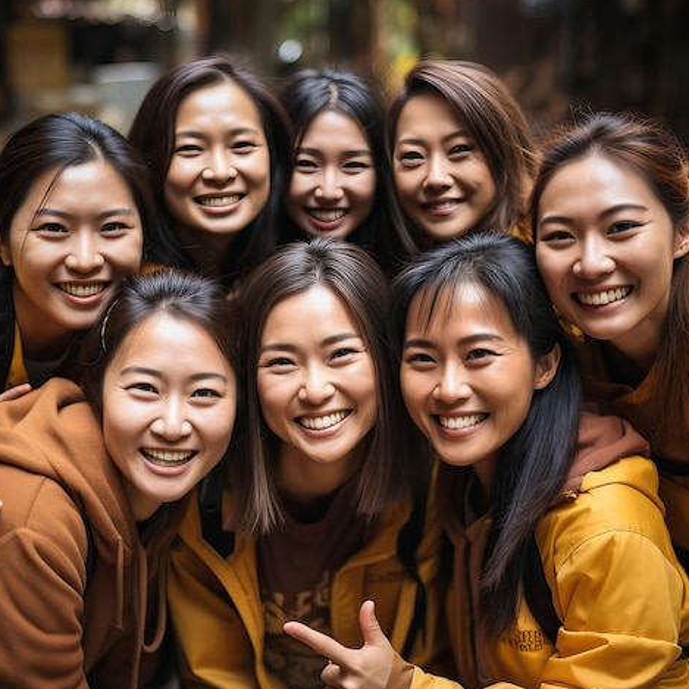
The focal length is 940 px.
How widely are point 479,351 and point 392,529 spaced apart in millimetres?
538

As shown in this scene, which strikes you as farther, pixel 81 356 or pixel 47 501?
pixel 81 356

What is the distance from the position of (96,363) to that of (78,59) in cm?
1488

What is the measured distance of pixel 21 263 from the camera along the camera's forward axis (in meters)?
2.43

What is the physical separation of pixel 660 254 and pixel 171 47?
8711 millimetres

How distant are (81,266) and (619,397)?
141cm

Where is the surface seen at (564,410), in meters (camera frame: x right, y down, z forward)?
(0.51, 0.15, 2.20)

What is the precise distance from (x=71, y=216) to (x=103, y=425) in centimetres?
61

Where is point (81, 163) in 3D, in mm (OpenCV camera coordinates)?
(-689, -474, 2461)

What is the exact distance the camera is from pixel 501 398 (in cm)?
213

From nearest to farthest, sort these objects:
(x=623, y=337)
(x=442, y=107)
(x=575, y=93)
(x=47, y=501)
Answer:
1. (x=47, y=501)
2. (x=623, y=337)
3. (x=442, y=107)
4. (x=575, y=93)

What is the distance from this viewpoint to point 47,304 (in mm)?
2434

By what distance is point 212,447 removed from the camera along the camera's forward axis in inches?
85.1

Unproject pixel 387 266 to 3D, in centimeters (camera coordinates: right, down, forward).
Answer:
(13, -25, 299)

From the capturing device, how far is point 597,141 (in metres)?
2.26

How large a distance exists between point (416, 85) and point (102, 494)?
5.19 ft

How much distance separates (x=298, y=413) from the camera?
2185 millimetres

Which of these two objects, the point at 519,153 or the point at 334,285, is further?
the point at 519,153

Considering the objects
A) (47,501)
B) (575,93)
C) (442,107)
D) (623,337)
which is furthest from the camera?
(575,93)

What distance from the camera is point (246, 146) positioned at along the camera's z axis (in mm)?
2853

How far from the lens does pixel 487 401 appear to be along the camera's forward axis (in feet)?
6.99

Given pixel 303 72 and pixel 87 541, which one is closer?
pixel 87 541

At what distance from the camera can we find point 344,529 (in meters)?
2.41
